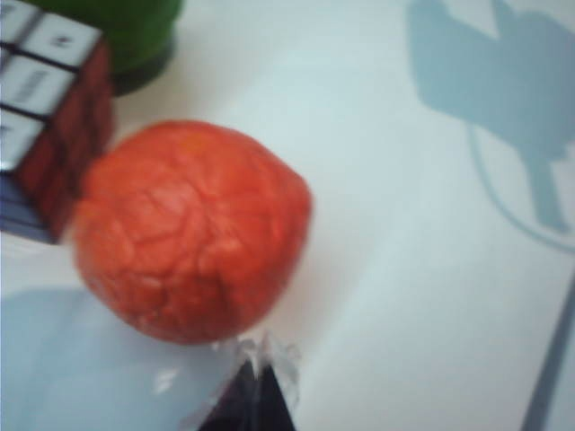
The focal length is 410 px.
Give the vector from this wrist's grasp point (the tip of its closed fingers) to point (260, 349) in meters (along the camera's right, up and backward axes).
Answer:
(-0.004, -0.013, -0.061)

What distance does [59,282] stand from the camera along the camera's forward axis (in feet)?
0.492

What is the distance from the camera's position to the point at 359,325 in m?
0.177

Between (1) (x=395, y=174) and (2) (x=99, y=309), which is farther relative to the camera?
(1) (x=395, y=174)

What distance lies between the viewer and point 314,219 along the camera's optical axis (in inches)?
7.49

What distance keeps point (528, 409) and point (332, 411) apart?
0.312 ft

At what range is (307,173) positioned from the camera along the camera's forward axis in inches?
7.86

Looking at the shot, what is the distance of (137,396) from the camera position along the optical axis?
0.469 feet

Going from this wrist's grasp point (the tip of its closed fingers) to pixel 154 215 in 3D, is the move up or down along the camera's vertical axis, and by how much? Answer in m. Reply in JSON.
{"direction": "up", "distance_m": 0.038}

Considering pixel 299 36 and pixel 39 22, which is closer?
pixel 39 22

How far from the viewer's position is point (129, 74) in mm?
193

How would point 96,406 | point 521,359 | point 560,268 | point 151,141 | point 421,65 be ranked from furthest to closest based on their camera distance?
point 421,65 → point 560,268 → point 521,359 → point 96,406 → point 151,141

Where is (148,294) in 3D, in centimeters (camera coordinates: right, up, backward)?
(-3.6, -1.9, -10.1)

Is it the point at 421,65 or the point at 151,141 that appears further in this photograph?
the point at 421,65

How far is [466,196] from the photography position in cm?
22.4

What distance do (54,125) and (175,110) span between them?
0.270ft

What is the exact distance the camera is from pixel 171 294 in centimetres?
10.1

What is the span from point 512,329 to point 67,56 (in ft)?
0.706

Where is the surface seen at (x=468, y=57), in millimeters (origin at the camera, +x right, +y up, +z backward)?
(115, 106, -272)

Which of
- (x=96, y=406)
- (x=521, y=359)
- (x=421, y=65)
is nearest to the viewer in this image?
(x=96, y=406)

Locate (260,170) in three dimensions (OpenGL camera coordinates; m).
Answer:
(-0.010, 0.013, -0.116)

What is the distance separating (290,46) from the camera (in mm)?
230

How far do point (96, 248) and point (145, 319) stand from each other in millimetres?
22

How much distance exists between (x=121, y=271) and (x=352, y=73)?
18.2 cm

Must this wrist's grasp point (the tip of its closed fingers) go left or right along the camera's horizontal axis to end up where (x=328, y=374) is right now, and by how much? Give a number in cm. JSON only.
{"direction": "right", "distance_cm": 2.3}

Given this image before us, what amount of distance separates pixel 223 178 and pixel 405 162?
0.138 meters

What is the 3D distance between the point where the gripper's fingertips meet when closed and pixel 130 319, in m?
0.039
